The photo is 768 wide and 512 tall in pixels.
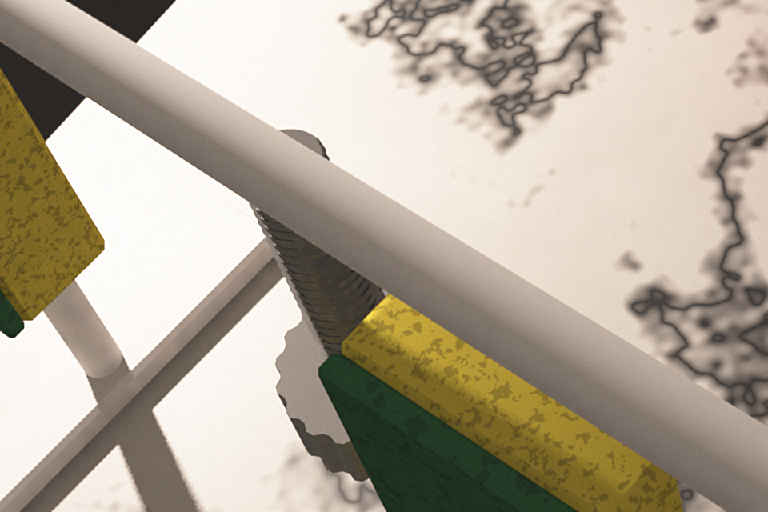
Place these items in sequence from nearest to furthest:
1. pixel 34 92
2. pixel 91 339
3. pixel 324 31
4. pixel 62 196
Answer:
pixel 62 196 → pixel 91 339 → pixel 324 31 → pixel 34 92

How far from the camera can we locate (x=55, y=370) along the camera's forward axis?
2.175ft

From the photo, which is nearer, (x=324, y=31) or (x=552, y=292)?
(x=552, y=292)

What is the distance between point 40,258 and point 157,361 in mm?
164

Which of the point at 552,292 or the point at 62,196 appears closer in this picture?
the point at 62,196

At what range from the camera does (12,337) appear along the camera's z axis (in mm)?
508

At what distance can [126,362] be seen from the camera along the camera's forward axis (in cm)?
65.8

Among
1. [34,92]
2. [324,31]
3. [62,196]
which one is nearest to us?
[62,196]

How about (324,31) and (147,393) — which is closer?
(147,393)

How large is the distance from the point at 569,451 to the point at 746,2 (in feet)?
1.37

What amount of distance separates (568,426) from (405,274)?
0.135 ft

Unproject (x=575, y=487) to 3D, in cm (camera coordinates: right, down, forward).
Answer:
(3.5, 4.2, 32.2)

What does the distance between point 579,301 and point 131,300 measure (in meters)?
0.17

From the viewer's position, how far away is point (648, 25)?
2.330 ft

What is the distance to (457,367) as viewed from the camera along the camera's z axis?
0.34 metres

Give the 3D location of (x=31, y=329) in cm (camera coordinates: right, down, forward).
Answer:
(-13.7, 2.8, 69.3)

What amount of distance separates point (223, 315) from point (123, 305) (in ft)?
0.12

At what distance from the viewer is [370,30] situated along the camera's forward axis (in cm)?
74.4

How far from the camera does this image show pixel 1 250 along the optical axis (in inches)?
19.24

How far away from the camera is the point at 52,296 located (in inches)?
20.17

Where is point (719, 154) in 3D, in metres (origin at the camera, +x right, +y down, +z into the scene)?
(0.125, -0.038, 0.665)

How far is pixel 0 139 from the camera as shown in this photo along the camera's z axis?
1.542ft

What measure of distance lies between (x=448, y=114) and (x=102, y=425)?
0.600 ft
